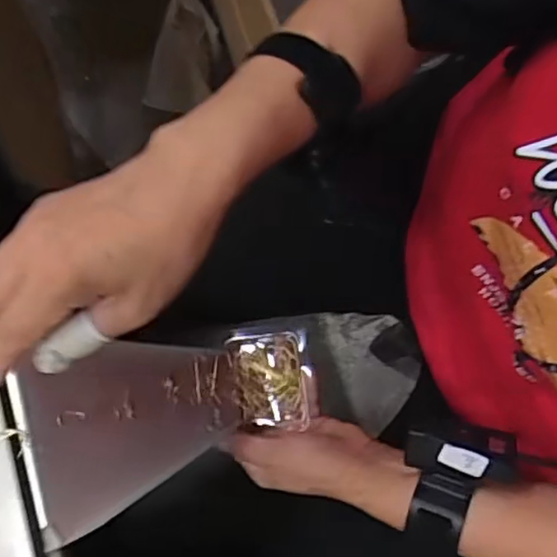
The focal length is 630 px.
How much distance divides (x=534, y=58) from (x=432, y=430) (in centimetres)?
23.3

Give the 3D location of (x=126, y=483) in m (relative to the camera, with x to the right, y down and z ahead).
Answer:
(-0.097, 0.131, 0.401)

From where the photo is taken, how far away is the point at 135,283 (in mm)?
283

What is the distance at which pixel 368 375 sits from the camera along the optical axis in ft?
3.68

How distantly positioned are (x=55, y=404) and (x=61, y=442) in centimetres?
2.4

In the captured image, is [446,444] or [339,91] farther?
[446,444]

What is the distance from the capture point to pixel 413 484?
445 mm

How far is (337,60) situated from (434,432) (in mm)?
241

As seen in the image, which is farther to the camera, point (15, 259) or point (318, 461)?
point (318, 461)

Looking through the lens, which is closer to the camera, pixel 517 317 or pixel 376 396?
pixel 517 317

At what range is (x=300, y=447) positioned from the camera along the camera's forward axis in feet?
1.50

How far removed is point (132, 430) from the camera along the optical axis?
0.41 m

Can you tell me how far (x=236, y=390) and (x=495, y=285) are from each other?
0.21 metres

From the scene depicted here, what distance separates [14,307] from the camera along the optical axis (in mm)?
276

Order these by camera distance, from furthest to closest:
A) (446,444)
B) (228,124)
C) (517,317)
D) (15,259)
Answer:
(446,444), (517,317), (228,124), (15,259)

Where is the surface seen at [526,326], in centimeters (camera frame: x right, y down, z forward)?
(13.3, 2.6, 34.5)

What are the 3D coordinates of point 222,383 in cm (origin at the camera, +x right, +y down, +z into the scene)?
(-4.3, 8.0, 48.4)

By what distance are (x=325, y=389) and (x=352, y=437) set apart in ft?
2.05

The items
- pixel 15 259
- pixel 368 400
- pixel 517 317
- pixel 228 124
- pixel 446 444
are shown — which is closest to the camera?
pixel 15 259

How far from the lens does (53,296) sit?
0.27 m

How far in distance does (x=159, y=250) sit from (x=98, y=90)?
1.06 m

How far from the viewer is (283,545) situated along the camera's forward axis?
647 mm

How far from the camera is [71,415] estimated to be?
1.253ft
